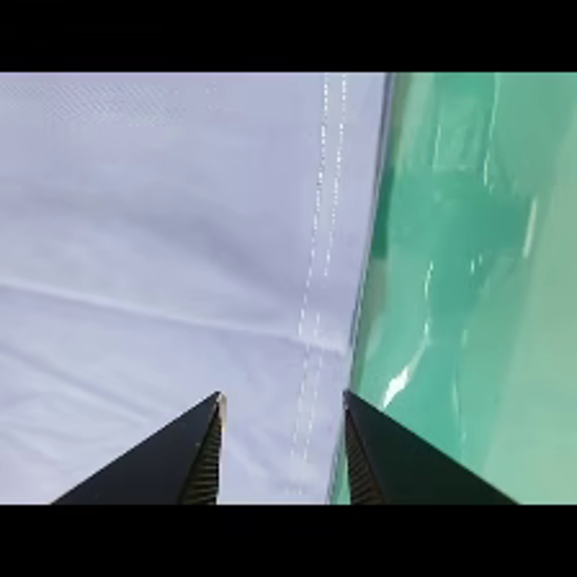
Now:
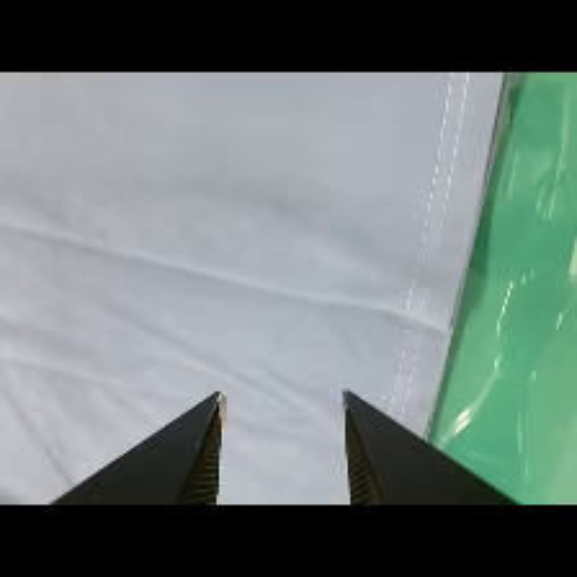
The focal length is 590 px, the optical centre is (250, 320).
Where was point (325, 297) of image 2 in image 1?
[224, 322]
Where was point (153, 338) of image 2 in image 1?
[44, 372]
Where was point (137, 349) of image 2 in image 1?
[28, 384]
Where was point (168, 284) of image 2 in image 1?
[53, 314]
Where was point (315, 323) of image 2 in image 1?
[216, 349]
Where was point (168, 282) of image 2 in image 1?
[53, 312]
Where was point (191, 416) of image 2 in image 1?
on the gripper
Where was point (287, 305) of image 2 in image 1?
[184, 331]
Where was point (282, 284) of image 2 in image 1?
[176, 310]
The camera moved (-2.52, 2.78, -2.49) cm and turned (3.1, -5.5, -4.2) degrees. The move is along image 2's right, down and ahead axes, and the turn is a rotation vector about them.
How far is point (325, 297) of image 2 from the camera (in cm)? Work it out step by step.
Same point in image 1: (224, 322)
Lens distortion: small
With the camera's turn undone = (224, 322) rotated by (-3.1, 5.5, 4.2) degrees = (279, 354)
Shift in y = 354 − 297 = 57 px
Pixels from centre = 354 − 320 = 34 px
Depth = (focal length × move down − pixels from centre × move ahead) ÷ shift = (590 × 2.78 − 34 × (-2.49)) ÷ 57 = (1640.2 − (-84.66)) ÷ 57 = 1724.86 ÷ 57 = 30.3 cm
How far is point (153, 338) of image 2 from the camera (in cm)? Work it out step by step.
Same point in image 1: (44, 372)
Lens distortion: small
With the camera's turn undone = (44, 372) rotated by (-3.1, 5.5, 4.2) degrees = (100, 390)
Shift in x = 100 − 153 = -53 px
Pixels from centre = 100 − 250 = -150 px
Depth = (focal length × move right − pixels from centre × move ahead) ÷ shift = (590 × (-2.52) − (-150) × (-2.49)) ÷ (-53) = (-1486.8 − 373.5) ÷ (-53) = -1860.3 ÷ (-53) = 35.1 cm
